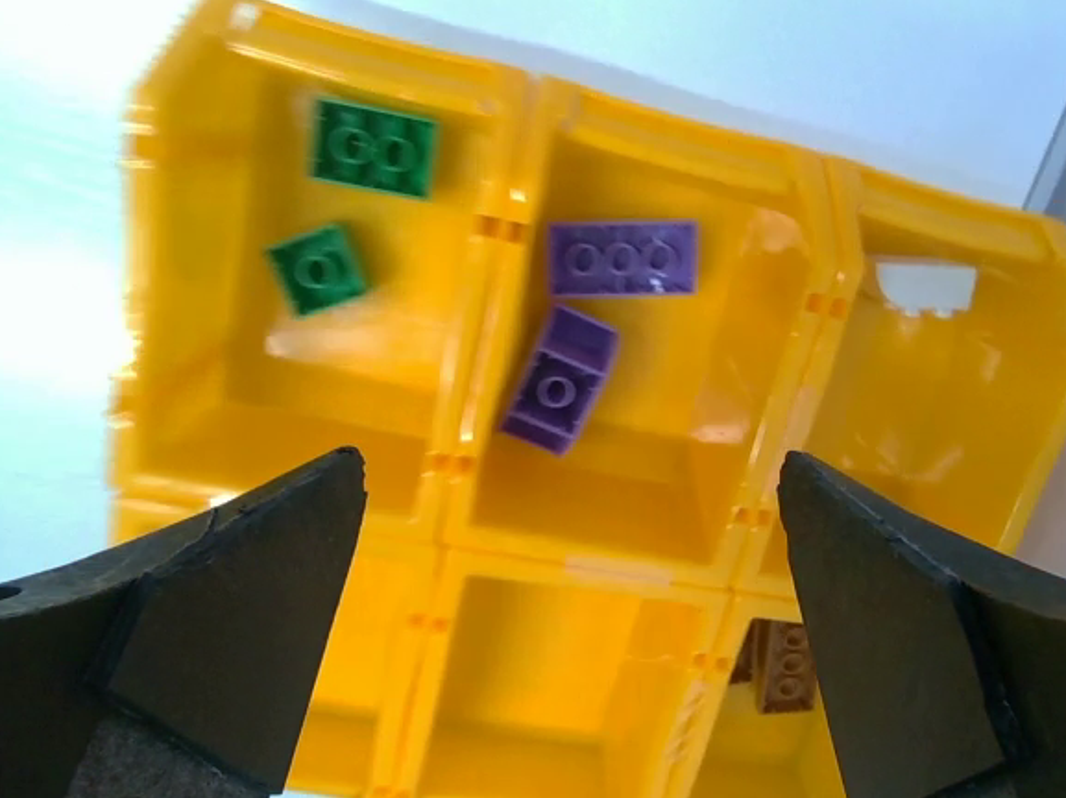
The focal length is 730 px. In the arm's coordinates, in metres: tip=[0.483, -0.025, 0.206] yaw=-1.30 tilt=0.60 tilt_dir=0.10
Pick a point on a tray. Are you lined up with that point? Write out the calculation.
Tray: pixel (527, 113)
Where the gripper would land if it went straight down: (539, 307)
Error right in the image ≈ -0.004 m
Error up in the image ≈ 0.078 m
Image right, in the arm's axes = (cos(yaw), sin(yaw)) = (cos(-1.30), sin(-1.30)) = (0.267, -0.964)
Image up, in the arm's axes = (-sin(yaw), cos(yaw)) = (0.964, 0.267)
Move = error right * image right + error up * image up = -0.004 * (0.267, -0.964) + 0.078 * (0.964, 0.267) = (0.074, 0.025) m
Target = tip + move = (0.483, -0.025) + (0.074, 0.025) = (0.557, 0.000) m
Length of the move = sqrt(0.074^2 + 0.025^2) = 0.078 m
Lined up (within 0.02 m)? 0.078 >= 0.02, so no
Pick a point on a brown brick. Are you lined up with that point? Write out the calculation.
Brown brick: pixel (784, 662)
Where the gripper would land if it went straight down: (539, 307)
Error right in the image ≈ 0.128 m
Error up in the image ≈ -0.196 m
Image right, in the arm's axes = (cos(yaw), sin(yaw)) = (cos(-1.30), sin(-1.30)) = (0.267, -0.964)
Image up, in the arm's axes = (-sin(yaw), cos(yaw)) = (0.964, 0.267)
Move = error right * image right + error up * image up = 0.128 * (0.267, -0.964) + (-0.196) * (0.964, 0.267) = (-0.155, -0.176) m
Target = tip + move = (0.483, -0.025) + (-0.155, -0.176) = (0.328, -0.201) m
Length of the move = sqrt((-0.155)^2 + (-0.176)^2) = 0.235 m
Lined up (within 0.02 m)? 0.235 >= 0.02, so no
